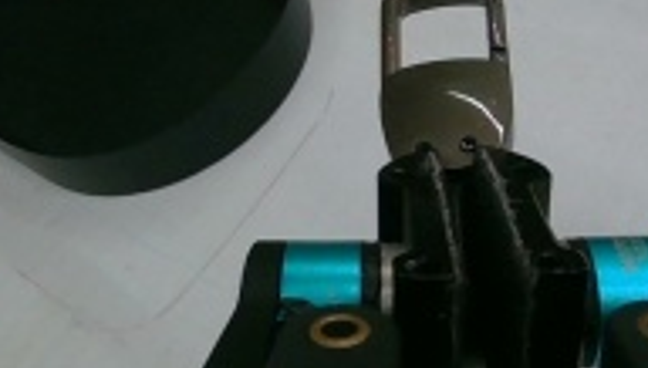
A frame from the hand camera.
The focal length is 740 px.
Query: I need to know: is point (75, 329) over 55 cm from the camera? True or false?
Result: False
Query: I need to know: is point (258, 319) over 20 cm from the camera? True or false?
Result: False
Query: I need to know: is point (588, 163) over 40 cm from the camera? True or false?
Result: False
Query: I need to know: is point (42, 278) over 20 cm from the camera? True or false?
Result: True
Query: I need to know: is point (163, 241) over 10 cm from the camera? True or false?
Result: True
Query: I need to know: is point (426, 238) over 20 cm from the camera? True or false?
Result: False
